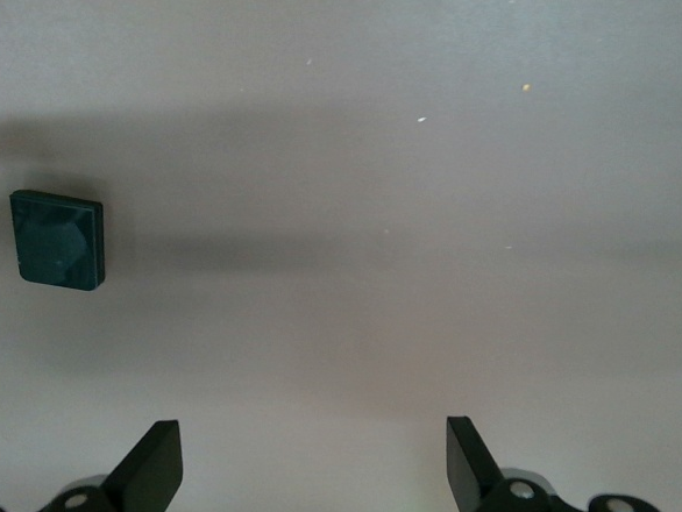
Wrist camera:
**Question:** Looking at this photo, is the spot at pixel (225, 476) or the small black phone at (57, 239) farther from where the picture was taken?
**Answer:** spot at pixel (225, 476)

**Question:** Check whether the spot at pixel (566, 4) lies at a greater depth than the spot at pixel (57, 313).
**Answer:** No.

